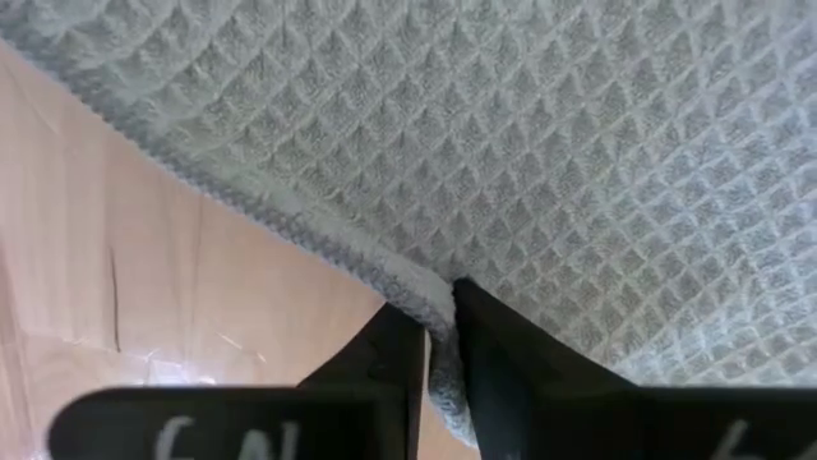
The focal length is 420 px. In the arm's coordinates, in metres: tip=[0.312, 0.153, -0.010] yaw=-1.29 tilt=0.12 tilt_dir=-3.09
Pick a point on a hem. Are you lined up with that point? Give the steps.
Hem: at (406, 288)
Where the gripper would land: (448, 299)
Offset right in the picture ≈ -0.010 m
Offset up in the picture ≈ 0.012 m
Picture right, in the arm's axes = (cos(yaw), sin(yaw)) = (cos(-1.29), sin(-1.29)) = (0.277, -0.961)
Picture up, in the arm's axes = (-sin(yaw), cos(yaw)) = (0.961, 0.277)
Move = offset right · picture right + offset up · picture up = -0.010 · (0.277, -0.961) + 0.012 · (0.961, 0.277) = (0.009, 0.013) m
New position = tip + move = (0.312, 0.153) + (0.009, 0.013) = (0.321, 0.166) m
Distance to move = √(0.009² + 0.013²) = 0.016 m
Lined up (within 0.02 m)? 0.016 < 0.02, so yes
